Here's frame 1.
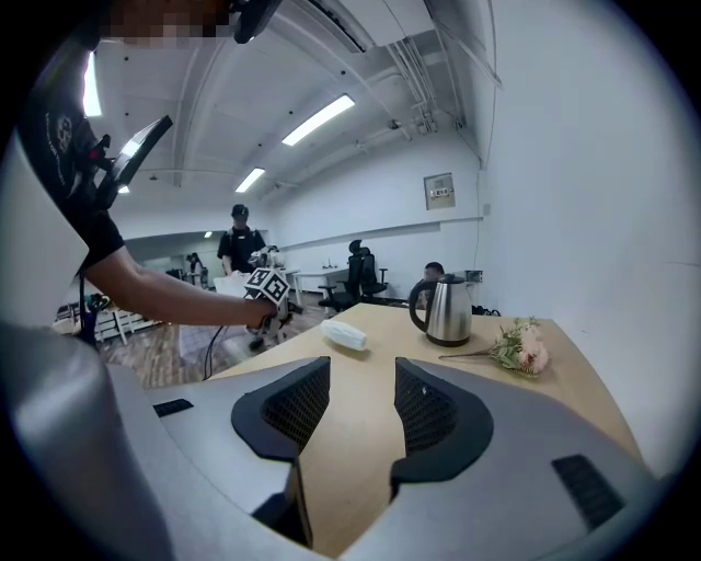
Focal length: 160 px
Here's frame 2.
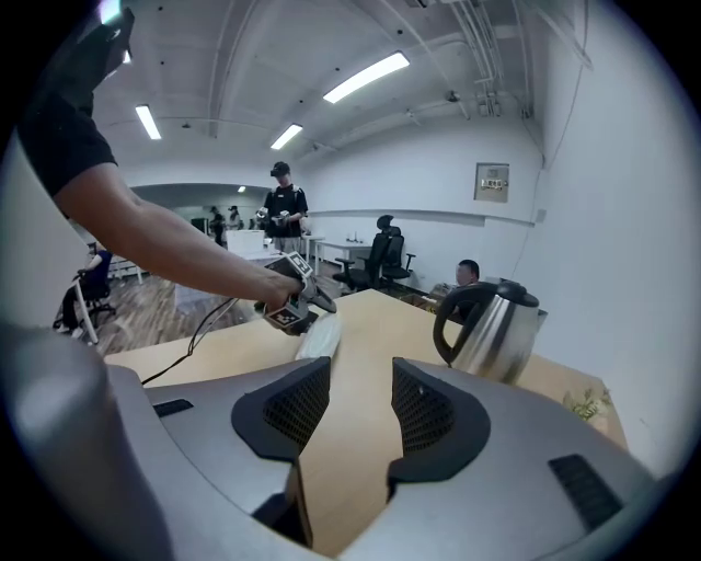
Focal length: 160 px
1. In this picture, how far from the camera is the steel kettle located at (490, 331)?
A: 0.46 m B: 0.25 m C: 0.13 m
B
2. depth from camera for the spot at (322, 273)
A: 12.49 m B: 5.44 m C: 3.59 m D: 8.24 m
C
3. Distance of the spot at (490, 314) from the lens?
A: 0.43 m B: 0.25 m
B
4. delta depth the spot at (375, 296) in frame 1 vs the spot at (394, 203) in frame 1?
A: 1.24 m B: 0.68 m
B
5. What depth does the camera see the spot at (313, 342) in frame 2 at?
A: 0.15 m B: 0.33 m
B
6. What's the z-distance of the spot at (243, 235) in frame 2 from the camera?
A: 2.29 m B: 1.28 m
B
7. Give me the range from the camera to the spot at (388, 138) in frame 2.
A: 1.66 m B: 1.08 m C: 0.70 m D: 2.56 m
D
